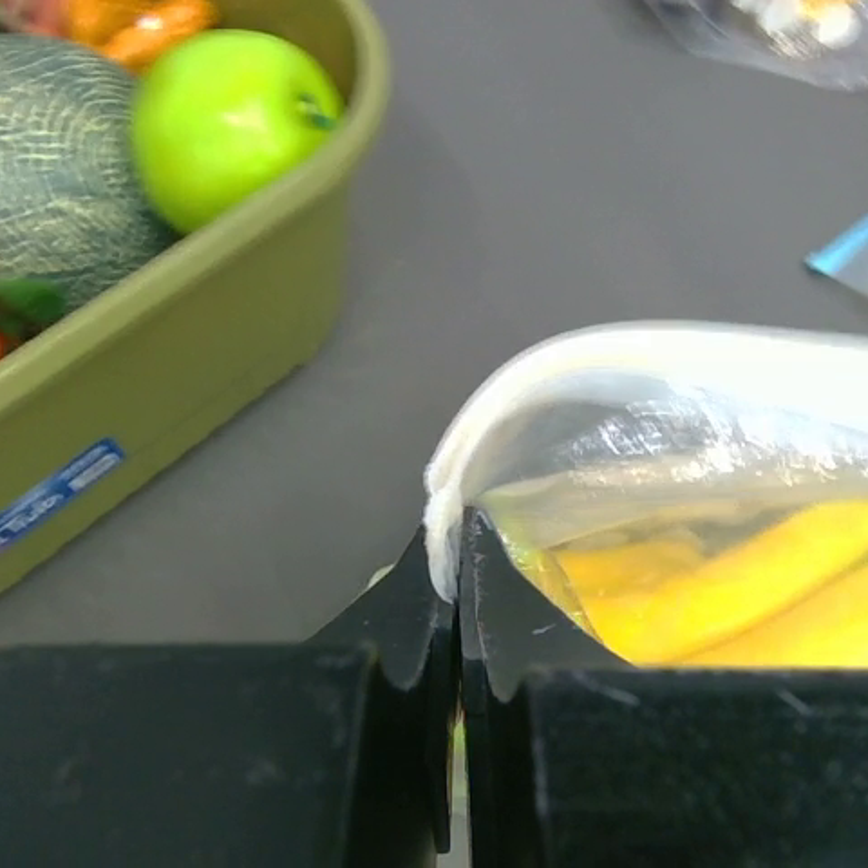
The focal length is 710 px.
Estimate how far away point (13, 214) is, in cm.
24.5
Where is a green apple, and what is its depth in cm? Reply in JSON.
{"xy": [237, 103], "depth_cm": 24.1}
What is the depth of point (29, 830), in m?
0.030
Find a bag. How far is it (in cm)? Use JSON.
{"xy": [829, 44], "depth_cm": 53.0}
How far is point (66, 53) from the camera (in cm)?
26.4
